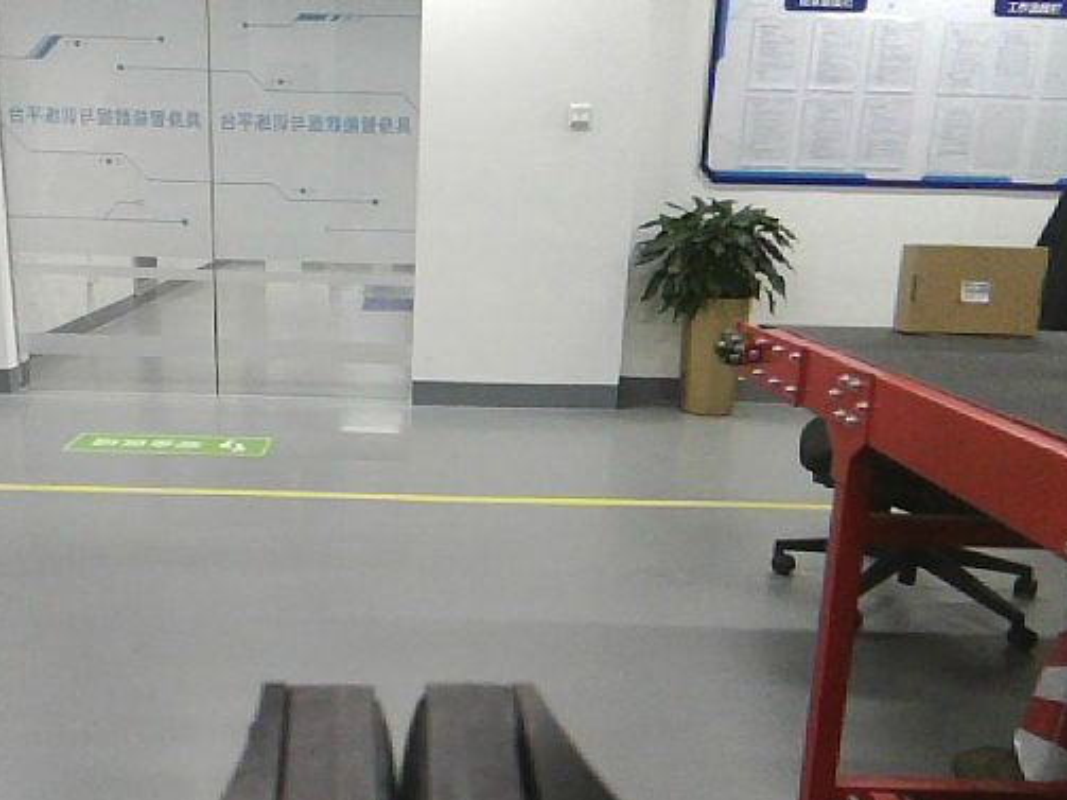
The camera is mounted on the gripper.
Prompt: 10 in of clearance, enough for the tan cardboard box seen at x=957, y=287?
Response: Yes

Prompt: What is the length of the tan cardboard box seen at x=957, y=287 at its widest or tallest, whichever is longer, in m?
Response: Roughly 0.230 m

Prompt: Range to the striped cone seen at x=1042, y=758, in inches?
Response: Roughly 66.1 in

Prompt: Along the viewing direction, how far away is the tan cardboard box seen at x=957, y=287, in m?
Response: Roughly 1.834 m

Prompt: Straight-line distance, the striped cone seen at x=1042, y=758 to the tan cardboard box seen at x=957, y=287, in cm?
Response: Roughly 79.3 cm

